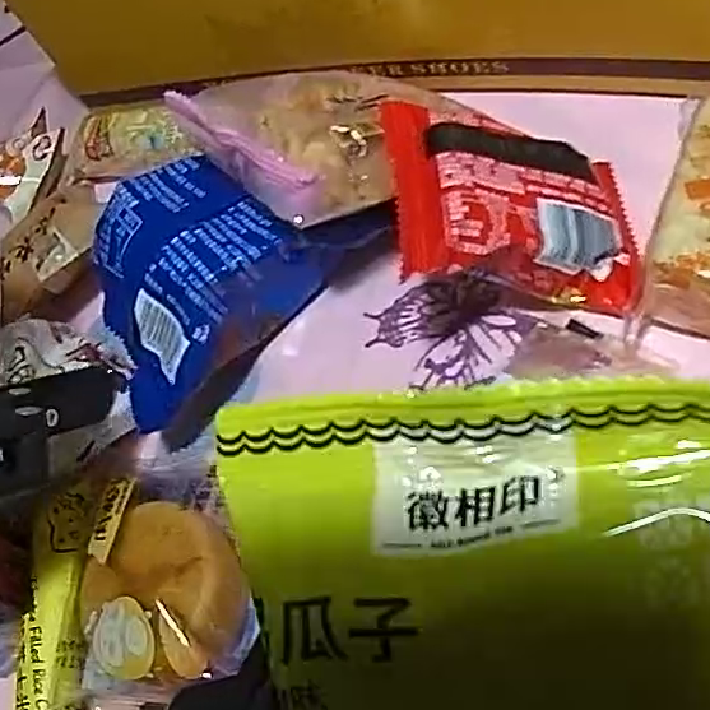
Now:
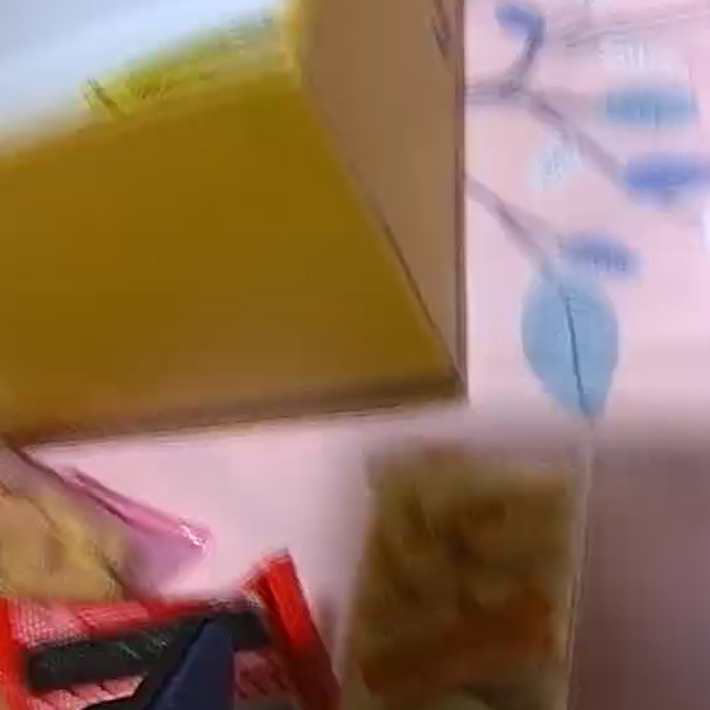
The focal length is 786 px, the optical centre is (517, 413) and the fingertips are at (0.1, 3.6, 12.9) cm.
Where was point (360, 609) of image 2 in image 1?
[682, 160]
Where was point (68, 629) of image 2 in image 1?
[465, 120]
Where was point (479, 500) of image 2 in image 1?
out of view
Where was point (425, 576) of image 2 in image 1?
out of view
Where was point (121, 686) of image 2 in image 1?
[500, 161]
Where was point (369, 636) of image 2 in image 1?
[690, 171]
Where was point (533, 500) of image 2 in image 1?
out of view
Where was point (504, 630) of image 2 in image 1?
out of view
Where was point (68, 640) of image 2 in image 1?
[462, 127]
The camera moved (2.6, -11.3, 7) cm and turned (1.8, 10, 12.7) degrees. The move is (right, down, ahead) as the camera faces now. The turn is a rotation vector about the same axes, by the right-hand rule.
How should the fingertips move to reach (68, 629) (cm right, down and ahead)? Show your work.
In image 1: (465, 120)
Lens distortion: too large to triangulate
Depth by eye ≈ 14.1 cm
Right of the camera ≈ -9.4 cm
Down from the camera ≈ 4.5 cm
Offset = (right, down, depth) − fingertips = (-9.4, 4.5, 14.1) − (0.1, 3.6, 12.9) = (-9.5, 0.9, 1.2) cm
Between the fingers? no
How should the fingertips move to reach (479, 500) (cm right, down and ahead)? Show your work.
In image 1: out of view, so can't triangulate
Depth by eye ≈ 16.2 cm
Right of the camera = (x − centre x) × depth / focal length = (479 − 517) × 16.2 / 786 = -0.8 cm
Down from the camera = (y − centre y) × depth / focal length = (500 − 413) × 16.2 / 786 = 1.8 cm
Offset = (right, down, depth) − fingertips = (-0.8, 1.8, 16.2) − (0.1, 3.6, 12.9) = (-0.9, -1.8, 3.3) cm
Between the fingers? no
